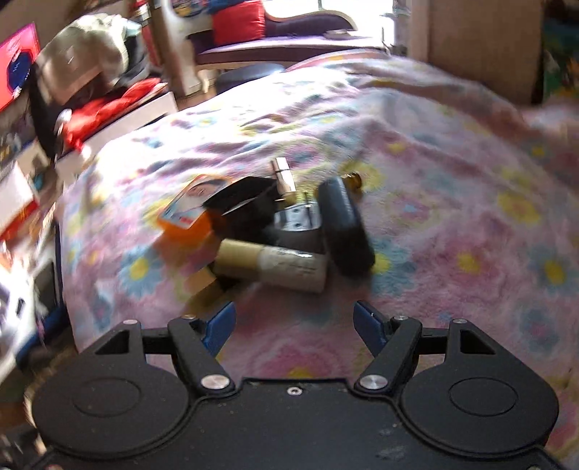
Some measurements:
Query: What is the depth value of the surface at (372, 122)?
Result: 33.4 cm
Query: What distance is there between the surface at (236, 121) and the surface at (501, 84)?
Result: 69.1 cm
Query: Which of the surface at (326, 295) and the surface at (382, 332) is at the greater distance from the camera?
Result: The surface at (326, 295)
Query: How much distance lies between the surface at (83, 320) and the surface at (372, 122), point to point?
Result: 43.7 cm
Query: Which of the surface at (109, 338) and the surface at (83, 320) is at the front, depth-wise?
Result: The surface at (109, 338)
